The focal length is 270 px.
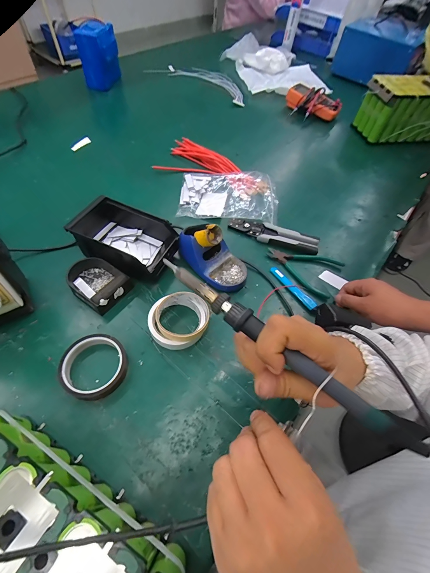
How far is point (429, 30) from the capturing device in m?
0.83

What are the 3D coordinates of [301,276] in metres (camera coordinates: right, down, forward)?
(0.171, -0.019, 0.521)

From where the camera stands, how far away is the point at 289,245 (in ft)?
1.82

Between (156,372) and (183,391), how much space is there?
52 mm

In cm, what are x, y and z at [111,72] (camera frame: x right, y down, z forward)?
(-34.7, -71.7, 88.7)

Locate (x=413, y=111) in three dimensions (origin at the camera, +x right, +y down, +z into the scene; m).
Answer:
(0.582, -0.513, 0.777)

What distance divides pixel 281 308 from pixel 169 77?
984mm

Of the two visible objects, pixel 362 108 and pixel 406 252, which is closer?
pixel 362 108

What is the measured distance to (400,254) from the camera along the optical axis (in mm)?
1447

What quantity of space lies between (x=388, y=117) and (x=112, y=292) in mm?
898

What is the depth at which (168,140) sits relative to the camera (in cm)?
73.5

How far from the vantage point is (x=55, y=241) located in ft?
1.70

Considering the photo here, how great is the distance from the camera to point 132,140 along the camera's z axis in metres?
0.73

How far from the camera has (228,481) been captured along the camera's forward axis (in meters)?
0.17

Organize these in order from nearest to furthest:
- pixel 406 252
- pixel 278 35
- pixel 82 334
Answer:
pixel 82 334 → pixel 278 35 → pixel 406 252

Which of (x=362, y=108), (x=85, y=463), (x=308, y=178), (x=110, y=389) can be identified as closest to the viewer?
(x=85, y=463)

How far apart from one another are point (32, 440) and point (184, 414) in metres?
0.18

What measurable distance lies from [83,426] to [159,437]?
104 mm

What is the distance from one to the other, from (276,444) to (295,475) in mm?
19

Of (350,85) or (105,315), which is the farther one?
(350,85)

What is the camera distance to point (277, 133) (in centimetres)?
79.5

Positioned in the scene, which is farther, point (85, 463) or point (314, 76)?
point (314, 76)

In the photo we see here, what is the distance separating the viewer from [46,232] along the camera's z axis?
1.745 feet
